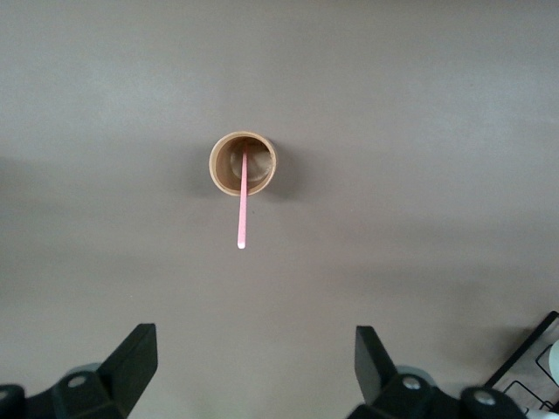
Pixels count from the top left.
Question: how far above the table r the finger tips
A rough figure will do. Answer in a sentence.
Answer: The drop is 39 cm.

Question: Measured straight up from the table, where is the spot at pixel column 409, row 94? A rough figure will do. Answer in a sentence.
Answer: Its height is 0 cm.

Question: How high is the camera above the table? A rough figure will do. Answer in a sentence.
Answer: It's 54 cm up.

